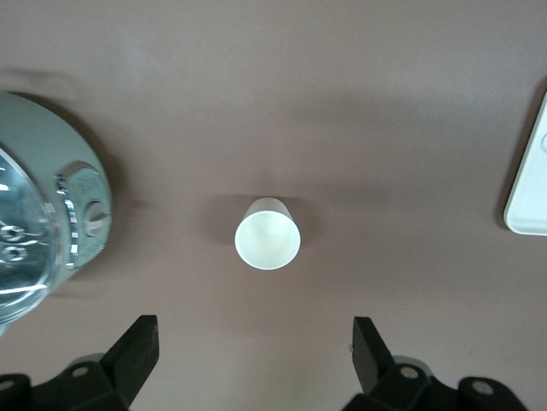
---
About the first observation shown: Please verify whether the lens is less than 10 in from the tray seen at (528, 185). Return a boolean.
false
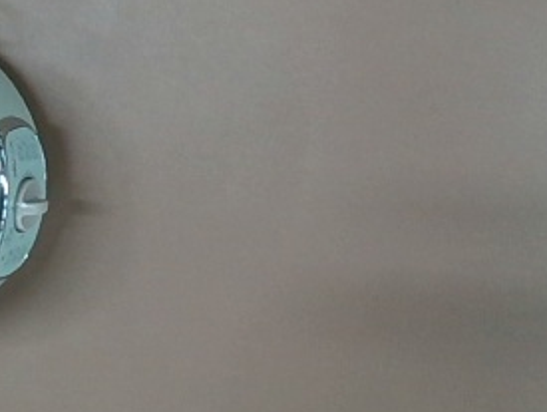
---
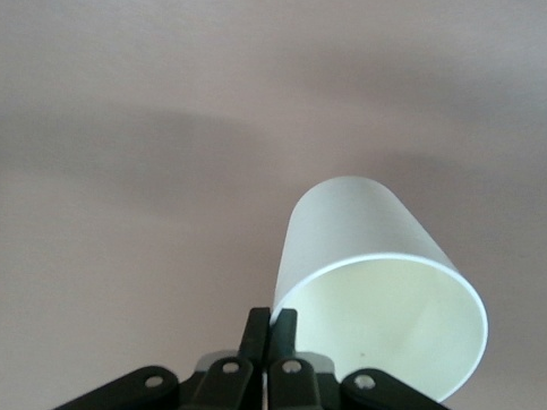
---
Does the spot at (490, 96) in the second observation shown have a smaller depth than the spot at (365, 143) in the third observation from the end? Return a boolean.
false
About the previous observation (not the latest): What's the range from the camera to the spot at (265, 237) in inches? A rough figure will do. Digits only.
26
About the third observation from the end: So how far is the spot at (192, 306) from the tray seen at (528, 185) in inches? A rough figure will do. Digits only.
21
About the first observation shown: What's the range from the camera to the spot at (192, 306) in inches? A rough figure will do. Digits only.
20
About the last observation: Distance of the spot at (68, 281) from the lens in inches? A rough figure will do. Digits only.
15
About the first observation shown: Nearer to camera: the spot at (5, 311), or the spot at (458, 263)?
spot at (5, 311)
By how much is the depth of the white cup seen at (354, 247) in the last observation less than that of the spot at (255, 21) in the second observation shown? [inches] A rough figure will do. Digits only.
19
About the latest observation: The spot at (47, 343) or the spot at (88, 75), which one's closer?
spot at (88, 75)
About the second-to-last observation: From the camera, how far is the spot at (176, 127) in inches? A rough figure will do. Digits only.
25
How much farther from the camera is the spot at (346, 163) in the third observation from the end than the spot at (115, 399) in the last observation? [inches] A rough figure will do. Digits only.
13
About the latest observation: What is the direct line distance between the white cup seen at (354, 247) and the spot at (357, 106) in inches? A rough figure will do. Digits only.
7
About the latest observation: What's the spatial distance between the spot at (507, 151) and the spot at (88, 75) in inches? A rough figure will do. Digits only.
12
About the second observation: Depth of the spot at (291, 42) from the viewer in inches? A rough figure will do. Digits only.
25
